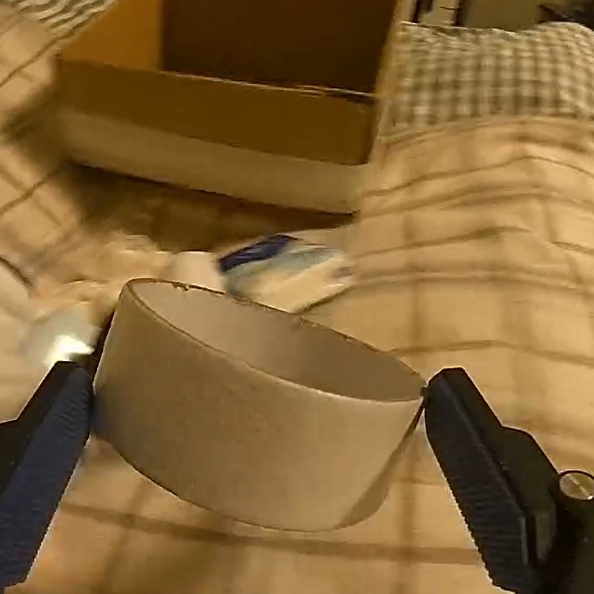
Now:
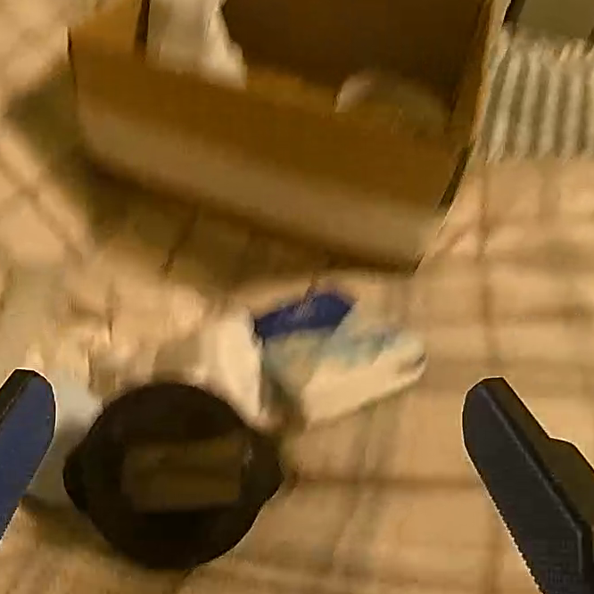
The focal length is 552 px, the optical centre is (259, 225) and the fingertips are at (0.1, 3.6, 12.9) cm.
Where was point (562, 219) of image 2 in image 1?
[478, 167]
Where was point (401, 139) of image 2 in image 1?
[329, 109]
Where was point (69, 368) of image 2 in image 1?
[73, 312]
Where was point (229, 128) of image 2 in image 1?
[189, 118]
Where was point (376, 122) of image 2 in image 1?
[308, 97]
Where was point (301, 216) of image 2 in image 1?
[255, 185]
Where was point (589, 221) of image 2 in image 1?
[503, 166]
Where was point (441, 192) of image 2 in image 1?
[366, 150]
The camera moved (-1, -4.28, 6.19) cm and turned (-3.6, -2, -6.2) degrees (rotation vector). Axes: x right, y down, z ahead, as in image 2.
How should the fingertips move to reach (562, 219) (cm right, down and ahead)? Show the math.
Same point in image 1: (478, 167)
Lens distortion: large, but it mostly cancels out here
Corrected for the turn = (478, 167) rotated by (3.6, 2, 6.2) degrees = (509, 156)
Parallax in y = 156 - 219 = -63 px
Pixels from centre = 156 - 225 = -69 px
Depth = (focal length * move down - pixels from centre * move ahead) / parallax = (552 * (-4.28) - (-69) * 6.19) / (-63) = (-2362.56 - (-427.11)) / (-63) = -1935.45 / (-63) = 30.7 cm
Right of the camera ≈ 18.9 cm
Down from the camera ≈ -0.4 cm
Offset = (right, down, depth) - fingertips = (18.9, -0.4, 30.7) - (0.1, 3.6, 12.9) = (18.8, -4.0, 17.8) cm
Would closing now pinch that exact spot? no
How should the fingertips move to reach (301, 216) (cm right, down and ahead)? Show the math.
Same point in image 1: (255, 185)
Lens distortion: small
Corrected for the turn = (255, 185) rotated by (3.6, 2, 6.2) degrees = (281, 151)
Parallax in y = 151 - 216 = -65 px
Pixels from centre = 151 - 225 = -74 px
Depth = (focal length * move down - pixels from centre * move ahead) / parallax = (552 * (-4.28) - (-74) * 6.19) / (-65) = (-2362.56 - (-458.06)) / (-65) = -1904.5 / (-65) = 29.3 cm
Right of the camera = (x - centre x) * depth / focal length = (301 - 259) * 29.3 / 552 = 2.2 cm
Down from the camera = (y - centre y) * depth / focal length = (216 - 225) * 29.3 / 552 = -0.5 cm
Offset = (right, down, depth) - fingertips = (2.2, -0.5, 29.3) - (0.1, 3.6, 12.9) = (2.1, -4.1, 16.4) cm
Would closing now pinch that exact spot? no
